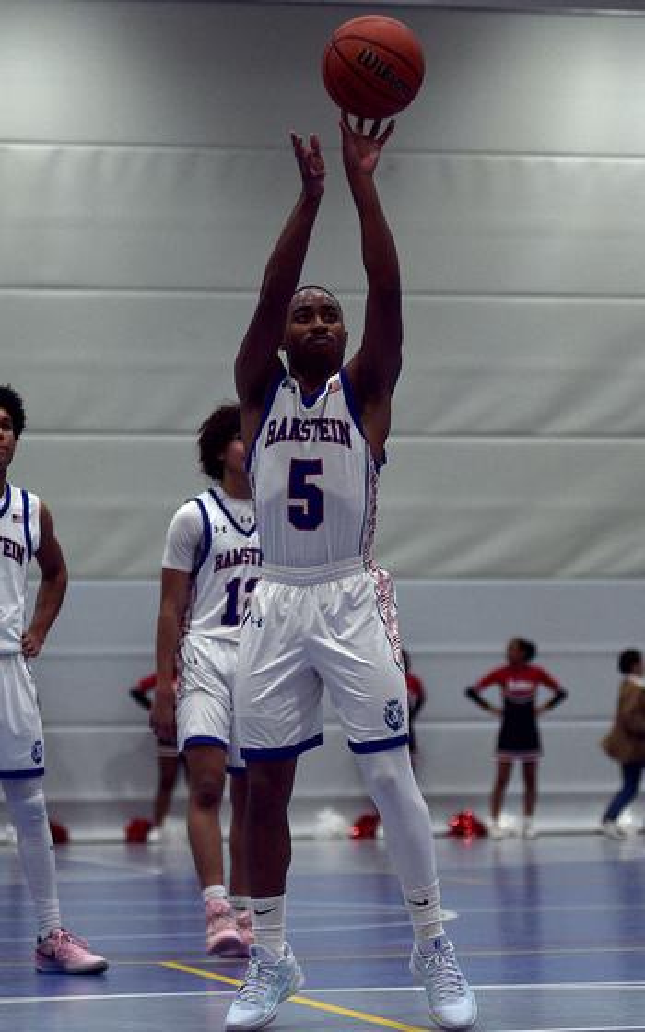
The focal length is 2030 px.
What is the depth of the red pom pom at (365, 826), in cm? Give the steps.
Edges: (368, 811), (368, 840)
Actual size ≈ 24.8 cm
Size in the image = 840 − 811 = 29 px
Distance from the camera = focal length × actual size ÷ size in the image = 2030 × 24.8 ÷ 29 = 1736.0 cm
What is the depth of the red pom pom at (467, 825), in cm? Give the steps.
Edges: (447, 828), (487, 828)
Actual size ≈ 33.5 cm
Size in the image = 487 − 447 = 40 px
Distance from the camera = focal length × actual size ÷ size in the image = 2030 × 33.5 ÷ 40 = 1700.1 cm
